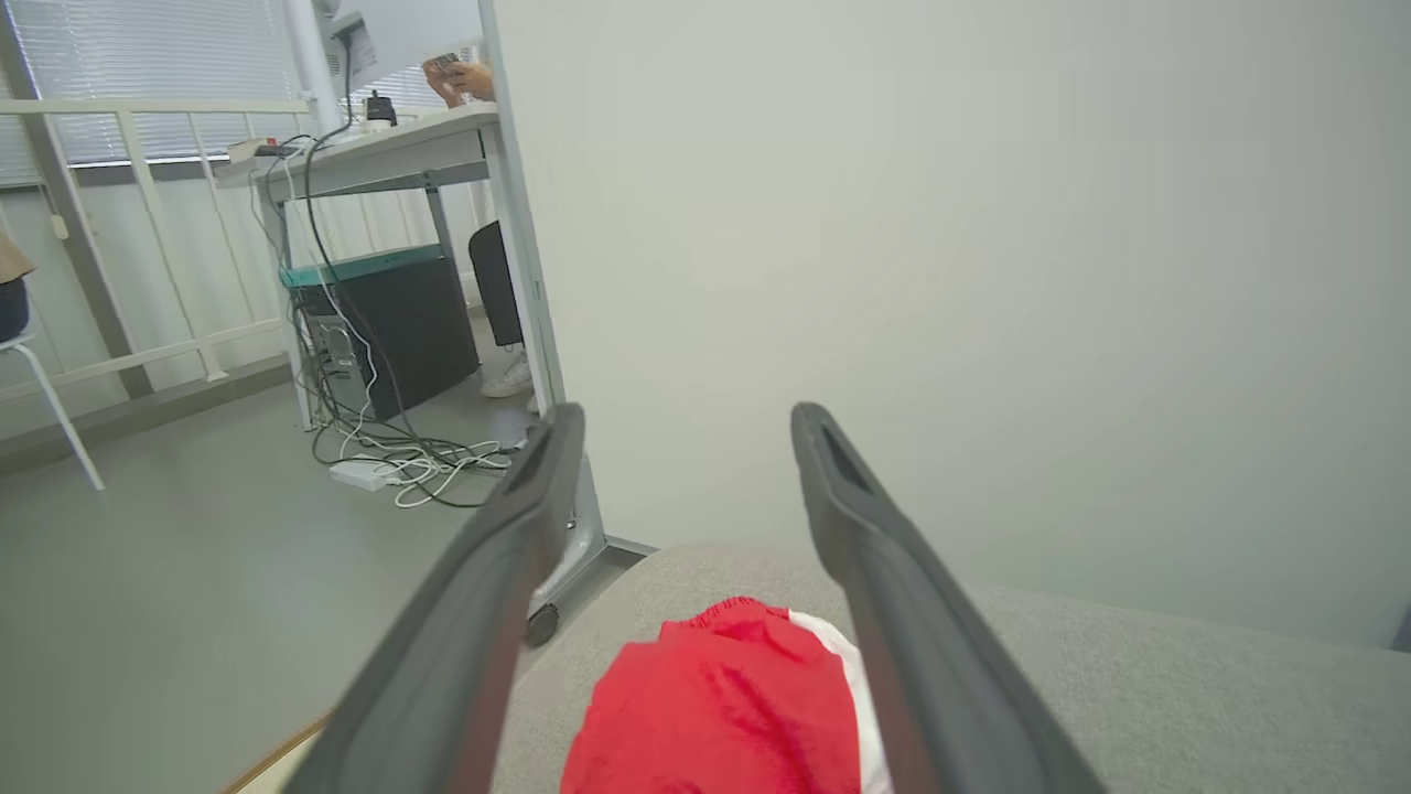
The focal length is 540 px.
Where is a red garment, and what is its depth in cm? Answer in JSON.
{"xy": [718, 718], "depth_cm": 20.9}
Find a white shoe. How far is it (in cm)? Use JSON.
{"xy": [512, 384], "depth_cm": 180.0}
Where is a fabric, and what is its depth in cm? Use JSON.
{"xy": [1203, 707], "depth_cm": 23.9}
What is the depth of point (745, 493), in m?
0.743
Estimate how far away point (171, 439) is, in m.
1.863
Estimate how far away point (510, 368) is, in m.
1.827
